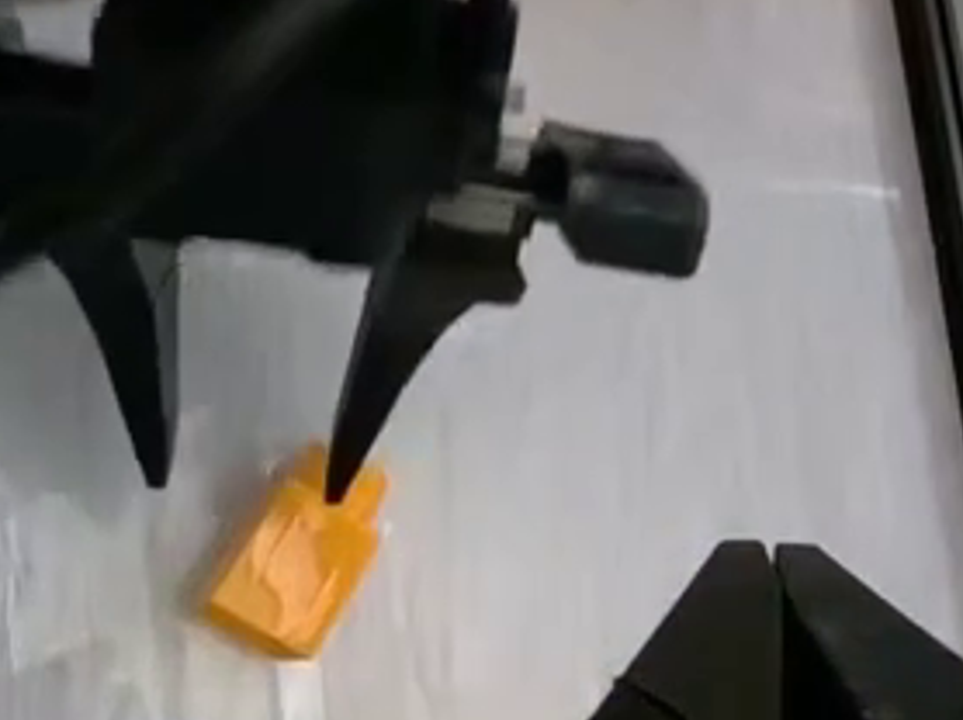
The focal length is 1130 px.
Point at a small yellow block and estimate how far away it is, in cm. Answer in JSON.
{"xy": [289, 576], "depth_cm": 29.1}
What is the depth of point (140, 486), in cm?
30.7
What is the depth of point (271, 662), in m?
0.317
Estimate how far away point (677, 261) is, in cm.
24.8
